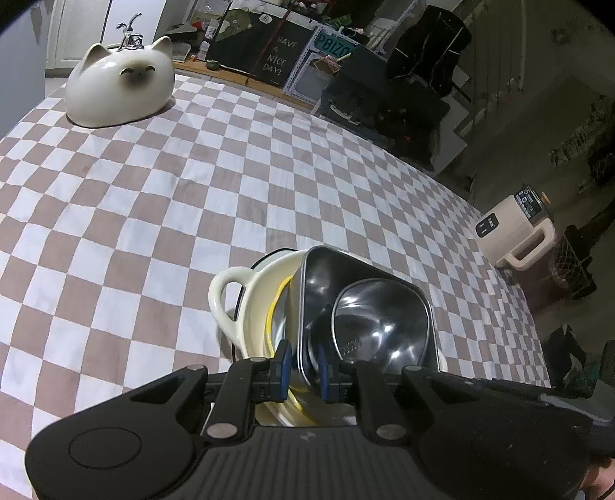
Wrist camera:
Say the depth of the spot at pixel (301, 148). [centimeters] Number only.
44.9
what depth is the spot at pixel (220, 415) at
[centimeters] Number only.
6.6
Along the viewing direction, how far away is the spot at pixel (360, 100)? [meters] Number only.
1.528
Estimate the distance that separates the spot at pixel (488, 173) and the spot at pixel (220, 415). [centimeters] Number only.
307.8
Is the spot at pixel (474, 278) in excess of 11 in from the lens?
Yes
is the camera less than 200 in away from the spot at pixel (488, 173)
Yes
